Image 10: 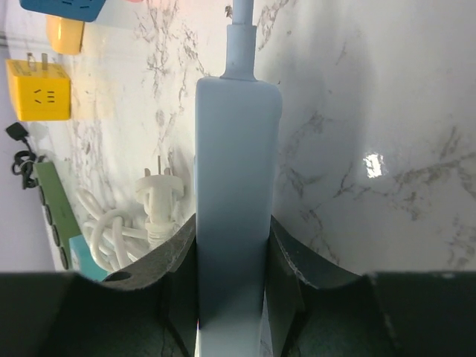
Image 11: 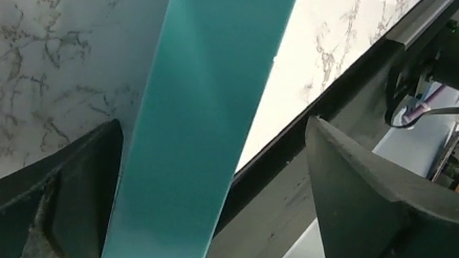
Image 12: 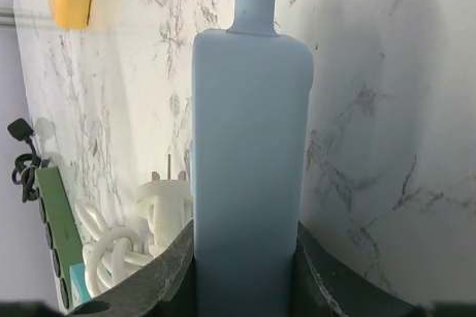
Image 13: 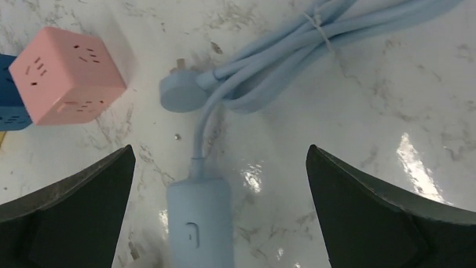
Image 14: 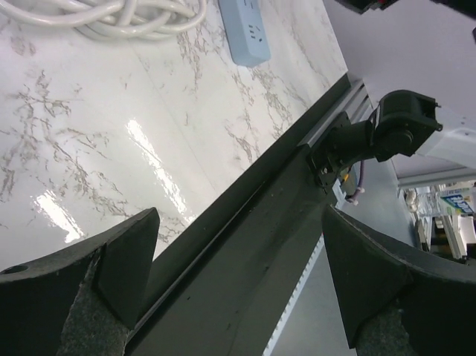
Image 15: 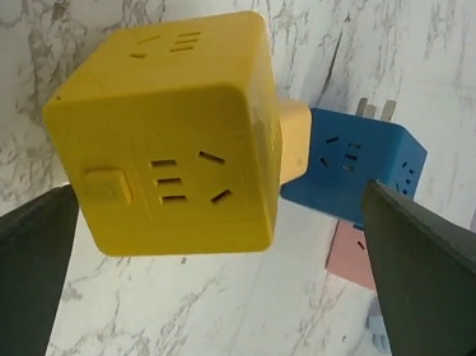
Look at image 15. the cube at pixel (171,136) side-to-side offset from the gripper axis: Left by 0.4 inches.
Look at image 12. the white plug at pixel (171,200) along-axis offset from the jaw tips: 1.2 inches.
